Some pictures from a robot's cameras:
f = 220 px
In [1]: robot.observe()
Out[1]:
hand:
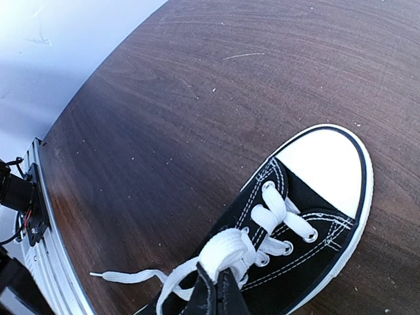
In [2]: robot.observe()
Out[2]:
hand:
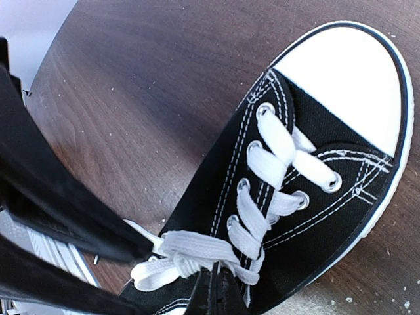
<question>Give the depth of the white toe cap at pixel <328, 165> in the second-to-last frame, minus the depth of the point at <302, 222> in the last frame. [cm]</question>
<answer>4.2 cm</answer>
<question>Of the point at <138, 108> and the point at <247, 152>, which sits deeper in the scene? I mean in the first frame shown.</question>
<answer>the point at <138, 108></answer>
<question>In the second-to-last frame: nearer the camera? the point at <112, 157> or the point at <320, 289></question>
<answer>the point at <320, 289></answer>
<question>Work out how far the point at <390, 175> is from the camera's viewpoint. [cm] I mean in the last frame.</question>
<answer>approx. 7.3 cm</answer>
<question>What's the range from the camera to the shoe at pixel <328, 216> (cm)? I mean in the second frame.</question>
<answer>approx. 8.4 cm</answer>
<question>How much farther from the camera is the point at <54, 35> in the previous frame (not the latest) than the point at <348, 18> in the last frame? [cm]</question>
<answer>25.6 cm</answer>
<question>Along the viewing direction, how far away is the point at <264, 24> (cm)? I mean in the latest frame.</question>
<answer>approx. 13.9 cm</answer>
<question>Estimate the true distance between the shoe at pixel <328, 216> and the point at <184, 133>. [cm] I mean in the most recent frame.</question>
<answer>approx. 10.8 cm</answer>
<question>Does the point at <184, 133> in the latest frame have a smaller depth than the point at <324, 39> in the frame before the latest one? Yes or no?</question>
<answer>yes</answer>
